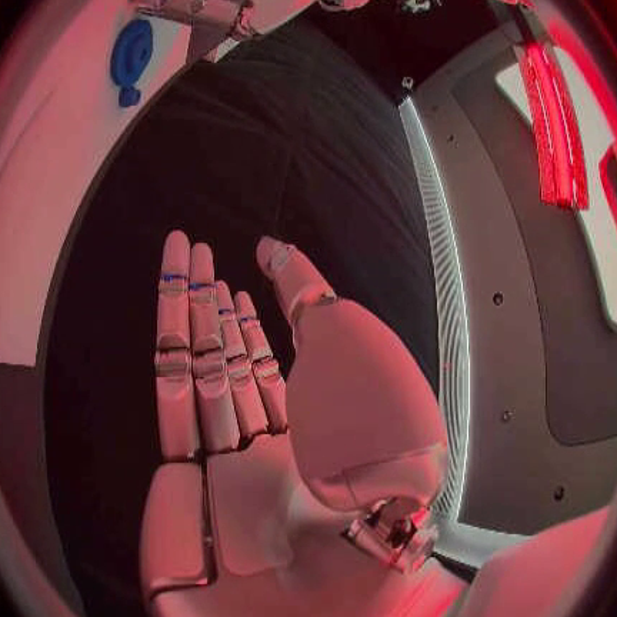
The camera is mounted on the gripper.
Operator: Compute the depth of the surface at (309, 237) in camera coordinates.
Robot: In camera coordinates, the surface at (309, 237) has a depth of 30.2 in.
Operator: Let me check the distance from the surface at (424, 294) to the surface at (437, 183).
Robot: The actual distance between the surface at (424, 294) and the surface at (437, 183) is close to 44.6 in.
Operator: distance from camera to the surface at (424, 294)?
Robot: In this image, the depth of the surface at (424, 294) is roughly 52.8 in.
